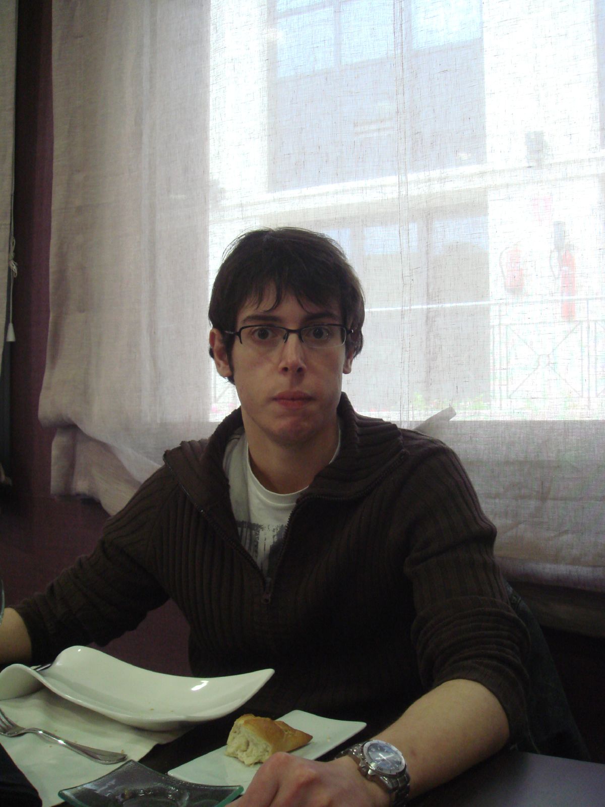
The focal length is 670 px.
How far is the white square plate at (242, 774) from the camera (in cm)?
66.6
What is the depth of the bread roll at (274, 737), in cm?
67.4
